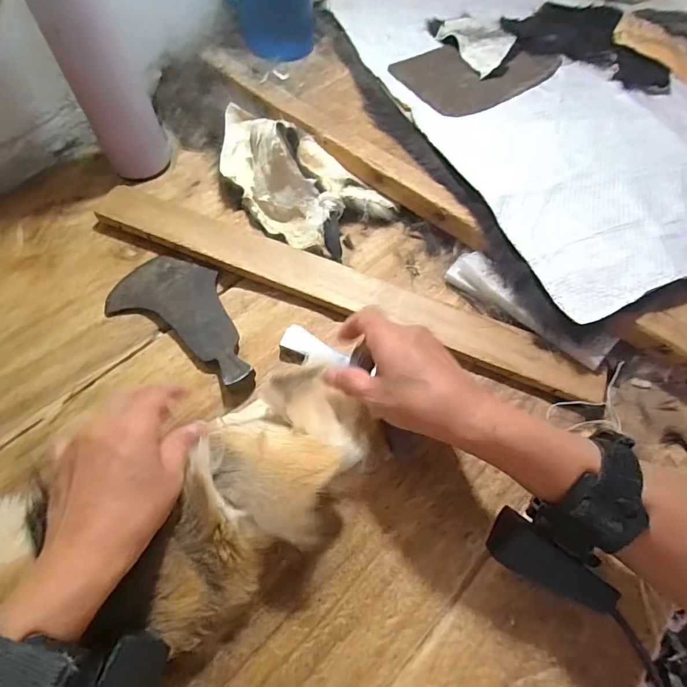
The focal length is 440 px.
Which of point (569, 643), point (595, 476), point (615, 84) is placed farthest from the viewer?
point (615, 84)

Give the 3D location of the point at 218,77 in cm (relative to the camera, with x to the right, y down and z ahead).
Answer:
(-14.6, -31.0, 51.1)

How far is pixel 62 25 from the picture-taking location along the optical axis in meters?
0.366

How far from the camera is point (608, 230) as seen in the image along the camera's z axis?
394 millimetres

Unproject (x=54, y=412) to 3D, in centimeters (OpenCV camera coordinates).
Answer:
(-23.5, 5.6, 35.6)

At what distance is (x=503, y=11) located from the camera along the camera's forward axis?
583mm

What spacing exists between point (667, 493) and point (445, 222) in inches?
11.23

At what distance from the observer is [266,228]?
45.1cm

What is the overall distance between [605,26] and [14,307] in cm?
77.7

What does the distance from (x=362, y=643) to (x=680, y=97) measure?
65.4 centimetres

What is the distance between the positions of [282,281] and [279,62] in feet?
1.001

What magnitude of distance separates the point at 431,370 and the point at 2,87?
1.616ft

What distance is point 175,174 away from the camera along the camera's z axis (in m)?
0.488

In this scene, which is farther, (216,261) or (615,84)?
(615,84)

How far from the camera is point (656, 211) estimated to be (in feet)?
1.342

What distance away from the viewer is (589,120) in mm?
469

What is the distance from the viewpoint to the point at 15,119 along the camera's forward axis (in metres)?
0.449

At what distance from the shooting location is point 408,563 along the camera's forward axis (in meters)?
0.303

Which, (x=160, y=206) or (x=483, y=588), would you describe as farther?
(x=160, y=206)

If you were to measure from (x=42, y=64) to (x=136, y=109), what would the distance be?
0.345 feet

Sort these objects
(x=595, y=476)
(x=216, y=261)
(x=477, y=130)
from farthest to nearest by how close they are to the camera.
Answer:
(x=477, y=130), (x=216, y=261), (x=595, y=476)

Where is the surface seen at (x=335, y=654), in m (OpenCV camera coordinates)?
(-0.005, 0.196, 0.275)
